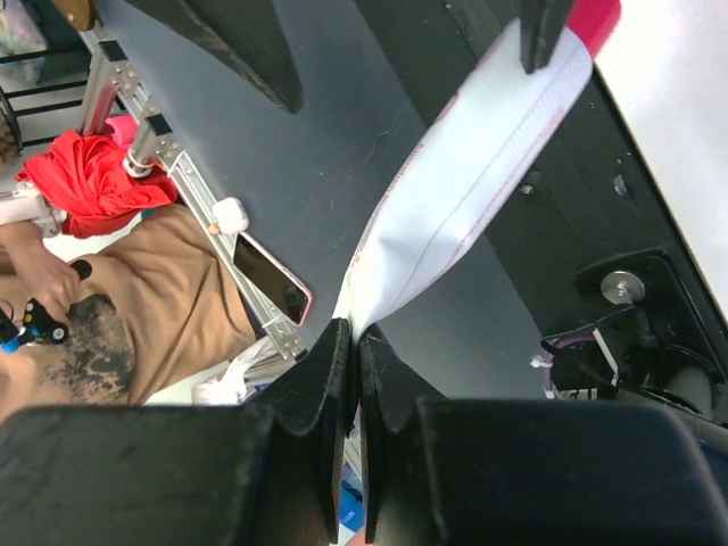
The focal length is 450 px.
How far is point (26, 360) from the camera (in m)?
0.846
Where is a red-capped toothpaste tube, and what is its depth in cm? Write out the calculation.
Pixel: (496, 124)
Endpoints: (430, 128), (513, 190)
Size in pixels = √((513 − 430)² + (190 − 128)²) = 104 px
True size ≈ 3.2 cm
Distance from the camera = focal length × true size ÷ size in pixels = 450 × 3.2 ÷ 104 = 13.8 cm
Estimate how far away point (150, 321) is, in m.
0.926
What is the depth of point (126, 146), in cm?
77.0
